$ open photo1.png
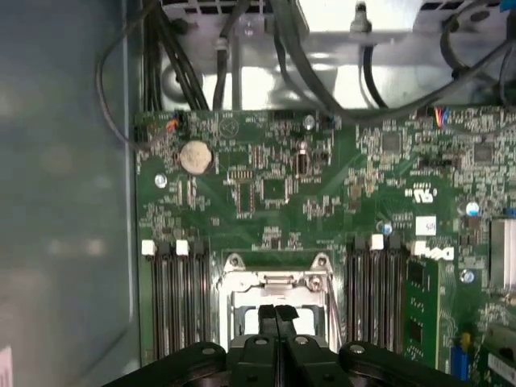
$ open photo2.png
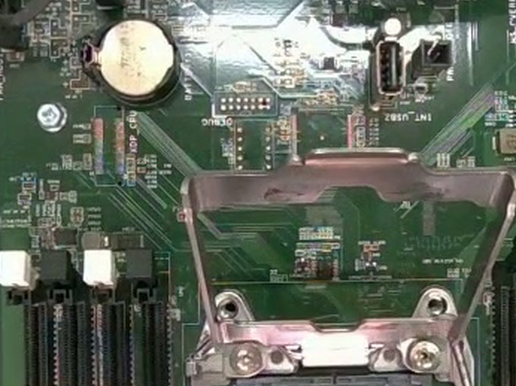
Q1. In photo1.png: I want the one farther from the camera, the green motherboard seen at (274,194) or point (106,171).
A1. The green motherboard seen at (274,194)

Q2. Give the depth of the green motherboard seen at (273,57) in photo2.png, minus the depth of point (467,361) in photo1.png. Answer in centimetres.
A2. -3.0 cm

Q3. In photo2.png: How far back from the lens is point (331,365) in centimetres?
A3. Approximately 15.3 cm

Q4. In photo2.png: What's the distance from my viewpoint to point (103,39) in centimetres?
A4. Approximately 16.0 cm

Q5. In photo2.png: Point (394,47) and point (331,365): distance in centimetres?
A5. Approximately 8.3 cm

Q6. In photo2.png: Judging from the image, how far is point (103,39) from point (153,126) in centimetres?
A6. Approximately 2.5 cm

